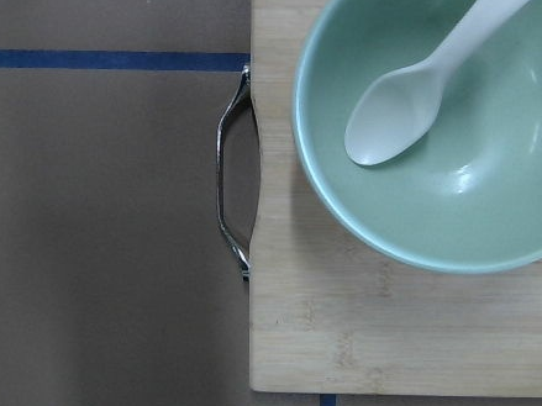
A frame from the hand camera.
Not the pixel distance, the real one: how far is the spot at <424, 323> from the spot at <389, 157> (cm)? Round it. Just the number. 10
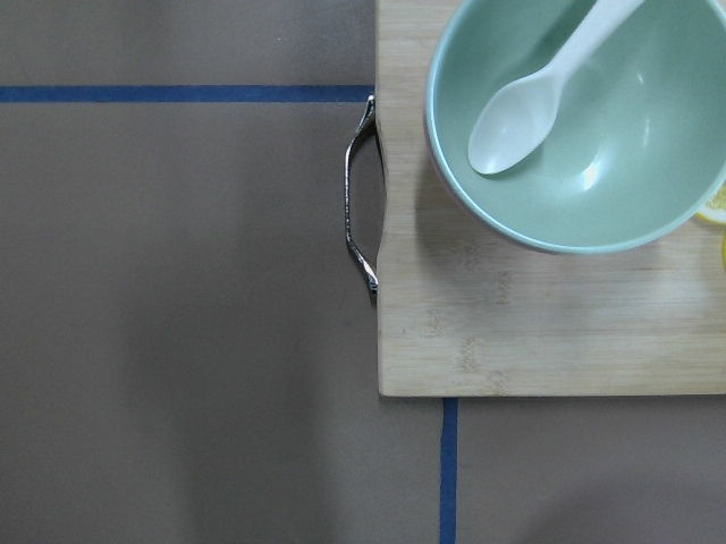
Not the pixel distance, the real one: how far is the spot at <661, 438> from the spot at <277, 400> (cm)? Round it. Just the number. 23
